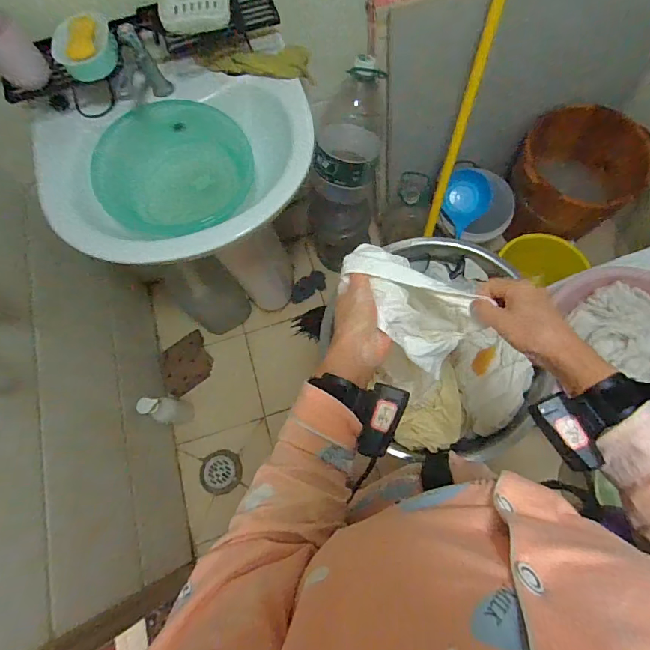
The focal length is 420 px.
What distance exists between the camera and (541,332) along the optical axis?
39.7 cm

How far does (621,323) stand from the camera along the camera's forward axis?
36.71 inches

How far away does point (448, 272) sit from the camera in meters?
0.942

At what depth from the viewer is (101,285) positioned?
121.4 centimetres

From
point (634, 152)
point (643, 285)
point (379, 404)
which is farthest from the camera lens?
point (634, 152)

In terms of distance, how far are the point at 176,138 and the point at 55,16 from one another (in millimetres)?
256

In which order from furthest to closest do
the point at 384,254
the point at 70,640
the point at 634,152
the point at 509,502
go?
1. the point at 634,152
2. the point at 70,640
3. the point at 384,254
4. the point at 509,502

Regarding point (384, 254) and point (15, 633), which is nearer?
point (384, 254)

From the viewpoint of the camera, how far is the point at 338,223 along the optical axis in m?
1.399

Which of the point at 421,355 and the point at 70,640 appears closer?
the point at 421,355

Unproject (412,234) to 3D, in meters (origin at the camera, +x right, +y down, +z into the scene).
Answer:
(0.310, -0.320, 1.418)

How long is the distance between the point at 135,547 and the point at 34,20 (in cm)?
112.4

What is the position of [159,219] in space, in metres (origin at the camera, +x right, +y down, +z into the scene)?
(-0.342, -0.225, 0.890)

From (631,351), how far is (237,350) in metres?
1.221

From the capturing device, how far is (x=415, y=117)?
3.944ft

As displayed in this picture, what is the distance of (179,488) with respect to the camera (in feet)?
4.684

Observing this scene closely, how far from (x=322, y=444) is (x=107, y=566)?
0.894m

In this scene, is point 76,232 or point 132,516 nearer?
point 76,232

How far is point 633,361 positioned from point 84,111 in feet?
4.155

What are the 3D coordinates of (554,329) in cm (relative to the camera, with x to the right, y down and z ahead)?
(22.4, 0.3, 39.0)

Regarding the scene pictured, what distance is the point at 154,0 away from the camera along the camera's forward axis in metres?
0.737

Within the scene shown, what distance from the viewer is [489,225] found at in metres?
1.360

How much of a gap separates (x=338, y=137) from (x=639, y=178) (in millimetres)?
977
